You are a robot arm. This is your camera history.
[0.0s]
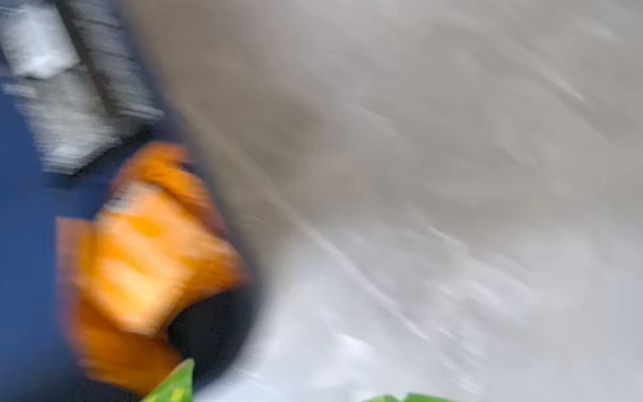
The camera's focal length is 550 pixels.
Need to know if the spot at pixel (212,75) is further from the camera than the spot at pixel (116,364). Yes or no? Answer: yes
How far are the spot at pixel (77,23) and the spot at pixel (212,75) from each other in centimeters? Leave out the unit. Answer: 5.4
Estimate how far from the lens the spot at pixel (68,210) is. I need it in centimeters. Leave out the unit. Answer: 20.1
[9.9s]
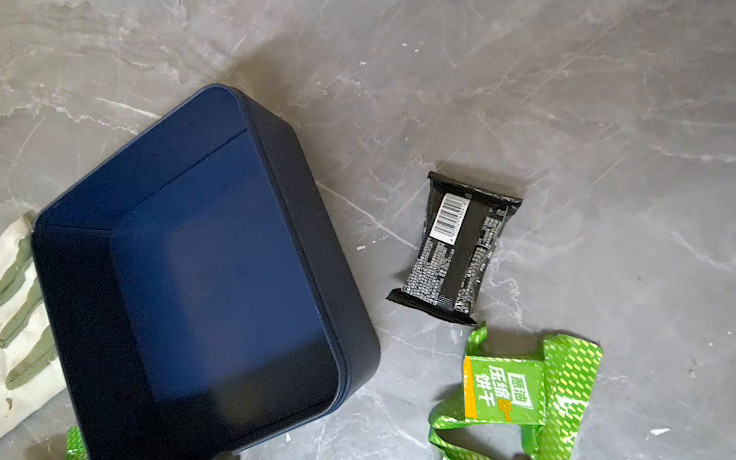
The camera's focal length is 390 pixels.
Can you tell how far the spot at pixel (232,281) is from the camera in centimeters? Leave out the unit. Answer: 27.8
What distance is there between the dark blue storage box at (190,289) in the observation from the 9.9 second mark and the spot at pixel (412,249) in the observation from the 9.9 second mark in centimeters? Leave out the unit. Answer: 17.1
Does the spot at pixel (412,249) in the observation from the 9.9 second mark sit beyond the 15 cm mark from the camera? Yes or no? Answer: yes
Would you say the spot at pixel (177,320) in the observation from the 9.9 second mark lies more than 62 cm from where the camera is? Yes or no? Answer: no
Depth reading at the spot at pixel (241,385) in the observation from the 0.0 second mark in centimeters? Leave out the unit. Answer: 20.3
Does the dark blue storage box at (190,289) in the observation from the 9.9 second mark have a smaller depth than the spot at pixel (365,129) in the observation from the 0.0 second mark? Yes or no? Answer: no
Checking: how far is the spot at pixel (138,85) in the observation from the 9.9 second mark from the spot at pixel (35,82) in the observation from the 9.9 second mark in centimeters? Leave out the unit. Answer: 12.5
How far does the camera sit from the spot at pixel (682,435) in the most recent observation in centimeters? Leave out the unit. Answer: 19.6
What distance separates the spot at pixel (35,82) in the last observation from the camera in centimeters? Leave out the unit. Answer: 35.9
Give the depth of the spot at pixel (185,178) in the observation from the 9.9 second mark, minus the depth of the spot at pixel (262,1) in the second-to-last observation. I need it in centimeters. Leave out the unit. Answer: 7.7
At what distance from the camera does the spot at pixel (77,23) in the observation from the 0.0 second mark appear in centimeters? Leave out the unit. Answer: 19.7
